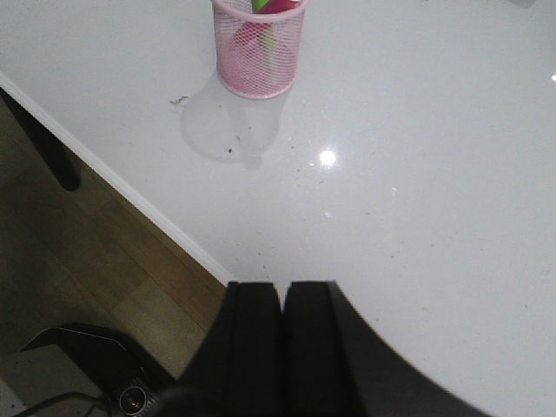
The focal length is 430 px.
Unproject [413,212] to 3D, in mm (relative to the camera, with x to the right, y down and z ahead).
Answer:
(122, 12, 376)

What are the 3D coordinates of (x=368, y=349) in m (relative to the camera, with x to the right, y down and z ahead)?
(0.018, 0.030, 0.085)

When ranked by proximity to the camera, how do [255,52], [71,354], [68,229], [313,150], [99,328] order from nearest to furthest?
[255,52] < [313,150] < [71,354] < [99,328] < [68,229]

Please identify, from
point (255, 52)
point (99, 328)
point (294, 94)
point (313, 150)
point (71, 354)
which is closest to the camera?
point (255, 52)

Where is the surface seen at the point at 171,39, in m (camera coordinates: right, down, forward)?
(-0.108, -0.166, 0.449)

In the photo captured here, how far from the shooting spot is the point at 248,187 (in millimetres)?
376

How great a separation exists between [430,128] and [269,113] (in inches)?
6.18

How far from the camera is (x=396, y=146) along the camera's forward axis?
1.332 feet

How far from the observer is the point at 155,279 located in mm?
1140

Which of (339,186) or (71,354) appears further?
(71,354)

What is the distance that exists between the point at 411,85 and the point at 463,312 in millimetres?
230

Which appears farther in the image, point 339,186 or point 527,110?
point 527,110

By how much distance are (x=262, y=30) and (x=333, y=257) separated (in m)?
0.192

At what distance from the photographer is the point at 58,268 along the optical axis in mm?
1138

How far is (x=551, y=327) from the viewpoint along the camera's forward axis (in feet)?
1.107

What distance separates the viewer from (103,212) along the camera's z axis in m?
1.217

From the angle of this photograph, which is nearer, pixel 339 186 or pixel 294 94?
pixel 339 186

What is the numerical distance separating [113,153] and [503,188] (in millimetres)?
353

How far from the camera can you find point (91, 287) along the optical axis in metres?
1.122

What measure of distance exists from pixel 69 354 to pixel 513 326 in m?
0.861

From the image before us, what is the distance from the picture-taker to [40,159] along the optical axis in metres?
1.280

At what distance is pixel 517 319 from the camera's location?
33.8 cm

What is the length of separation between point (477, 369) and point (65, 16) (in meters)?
0.507
